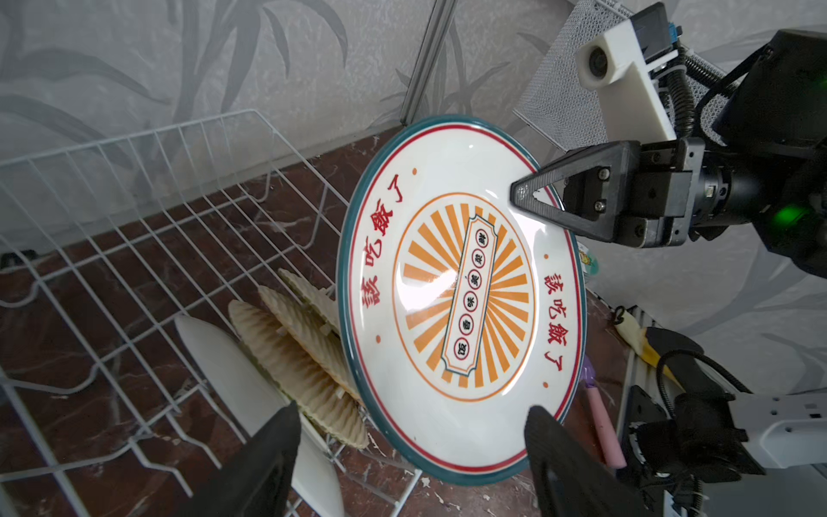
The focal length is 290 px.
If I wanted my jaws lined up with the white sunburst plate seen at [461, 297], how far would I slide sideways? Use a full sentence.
To line the gripper up with the white sunburst plate seen at [461, 297], it needs to move 0.031 m right.
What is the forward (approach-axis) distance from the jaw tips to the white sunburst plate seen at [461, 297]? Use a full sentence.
Depth-wise, along the approach, the white sunburst plate seen at [461, 297] lies in front of the fingers by 0.092 m.
